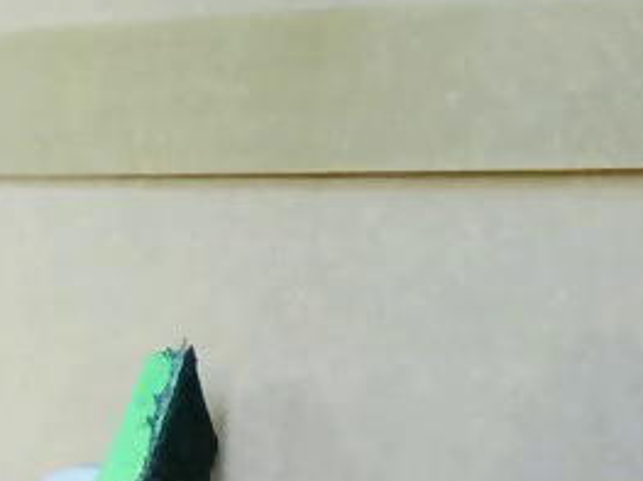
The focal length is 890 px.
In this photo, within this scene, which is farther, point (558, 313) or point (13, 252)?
point (13, 252)

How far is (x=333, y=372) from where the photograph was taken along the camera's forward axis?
161 millimetres

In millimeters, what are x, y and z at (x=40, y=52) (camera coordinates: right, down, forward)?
(-74, -48, 222)

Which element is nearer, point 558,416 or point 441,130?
point 558,416

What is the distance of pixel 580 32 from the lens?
188mm

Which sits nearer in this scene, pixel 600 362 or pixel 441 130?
pixel 600 362

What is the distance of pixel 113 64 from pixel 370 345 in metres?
0.101

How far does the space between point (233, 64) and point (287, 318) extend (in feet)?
0.223

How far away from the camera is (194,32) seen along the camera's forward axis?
21.3cm

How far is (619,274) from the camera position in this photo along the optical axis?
0.157 metres

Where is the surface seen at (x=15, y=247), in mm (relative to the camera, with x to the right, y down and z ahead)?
(-68, 3, 191)

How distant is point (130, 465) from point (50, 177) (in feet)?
0.325

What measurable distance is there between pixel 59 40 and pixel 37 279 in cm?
7.1

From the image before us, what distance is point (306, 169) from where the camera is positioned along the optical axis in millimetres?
185

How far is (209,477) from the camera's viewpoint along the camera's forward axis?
0.156 metres

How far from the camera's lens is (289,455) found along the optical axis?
0.155m

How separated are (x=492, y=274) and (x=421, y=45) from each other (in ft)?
0.198

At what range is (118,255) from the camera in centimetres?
18.4

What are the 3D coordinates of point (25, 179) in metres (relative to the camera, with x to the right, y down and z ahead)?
(-0.069, -0.013, 0.201)

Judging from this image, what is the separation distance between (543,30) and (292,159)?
6.3cm

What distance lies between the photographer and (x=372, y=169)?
181mm
